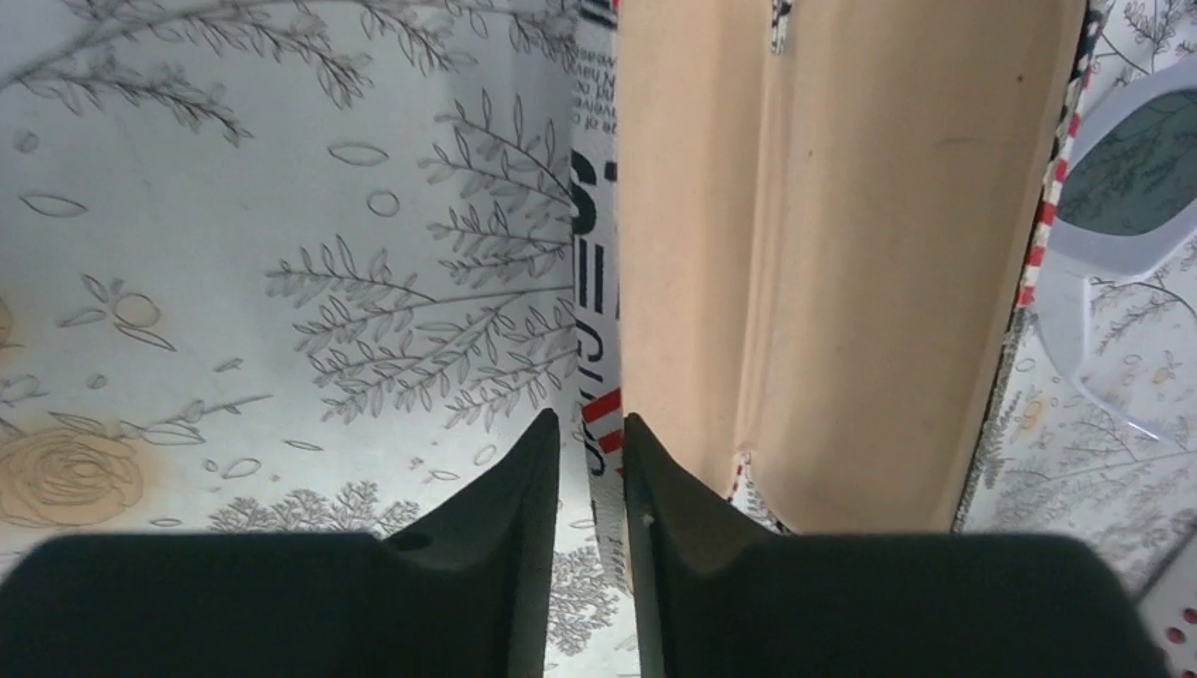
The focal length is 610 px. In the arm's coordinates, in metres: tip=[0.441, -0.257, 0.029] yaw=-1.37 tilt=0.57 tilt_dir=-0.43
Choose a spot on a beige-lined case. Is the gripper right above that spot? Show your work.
Beige-lined case: at (833, 163)
Going straight down, the gripper lands at: (592, 421)
Offset right in the image ≈ 0.066 m
Offset up in the image ≈ 0.058 m
Image right, in the arm's axes = (cos(yaw), sin(yaw)) = (cos(-1.37), sin(-1.37)) = (0.199, -0.980)
Image up, in the arm's axes = (-sin(yaw), cos(yaw)) = (0.980, 0.199)
Move = offset right × image right + offset up × image up = 0.066 × (0.199, -0.980) + 0.058 × (0.980, 0.199) = (0.070, -0.053) m
Target = tip + move = (0.441, -0.257) + (0.070, -0.053) = (0.511, -0.310) m
Distance to move = √(0.070² + (-0.053)²) = 0.088 m
Lined up (within 0.02 m)? 0.088 ≥ 0.02, so no
